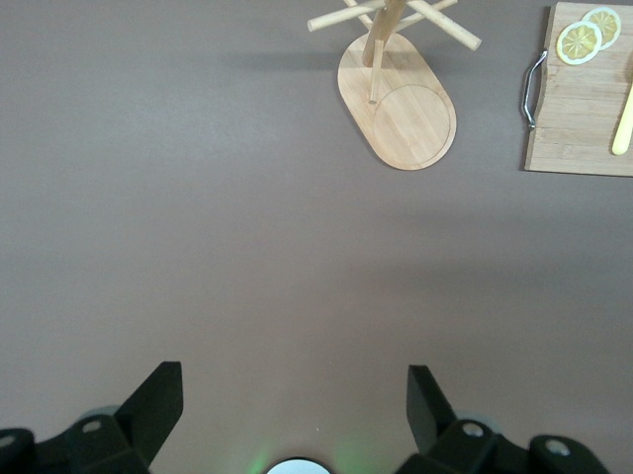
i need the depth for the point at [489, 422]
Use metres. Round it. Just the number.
0.70
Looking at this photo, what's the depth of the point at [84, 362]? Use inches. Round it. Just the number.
27
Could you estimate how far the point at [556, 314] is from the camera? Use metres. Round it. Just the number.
0.65
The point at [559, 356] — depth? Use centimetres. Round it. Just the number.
67
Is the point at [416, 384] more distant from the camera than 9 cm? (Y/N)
Y
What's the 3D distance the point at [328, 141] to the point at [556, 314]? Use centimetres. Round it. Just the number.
49
